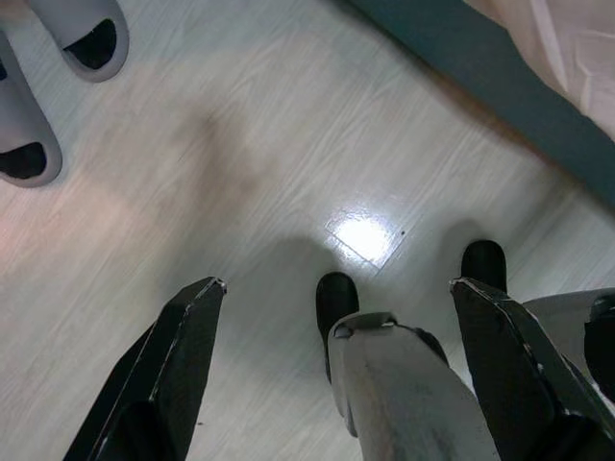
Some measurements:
**Question:** how far is pixel (330,423) from pixel (40,163) in real life
I need it in cm.
**Answer:** About 60.1 centimeters.

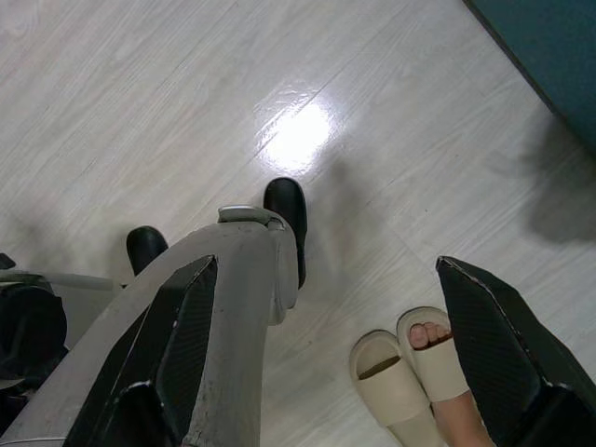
**Question:** how far is pixel (526,343) from pixel (453,422) in real life
I need it in cm.
**Answer:** About 66.6 centimeters.

